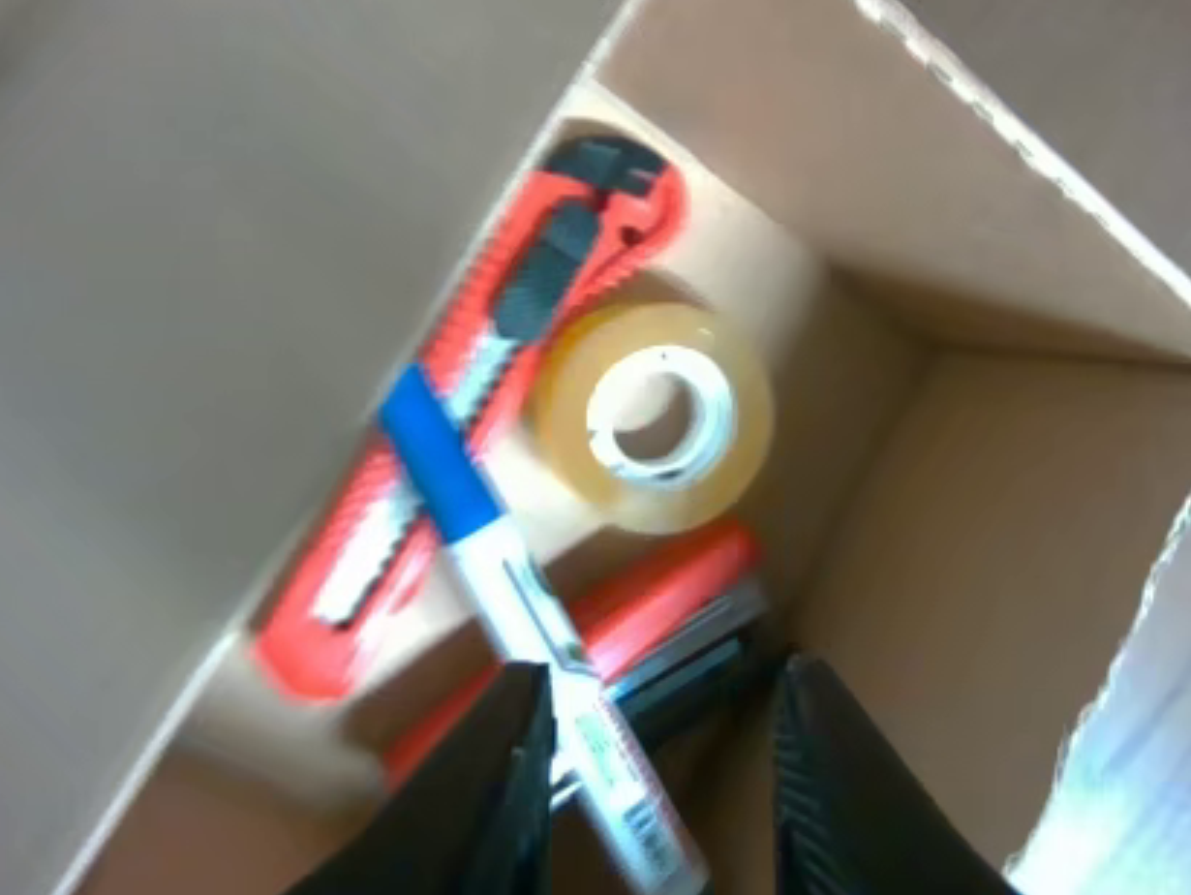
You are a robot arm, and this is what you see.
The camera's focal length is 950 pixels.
**Question:** Which horizontal direction in the camera image points from the blue cap located at <416, 419> toward the tape roll: left or right?
**Answer:** right

**Question:** With the photo rotated by one half turn, is the tape roll to the right or left of the blue cap located at <416, 419>?
**Answer:** left

**Question:** Which side of the frame should the arm head for if it wants to avoid the box located at <100, 350>: left or right?
**Answer:** right

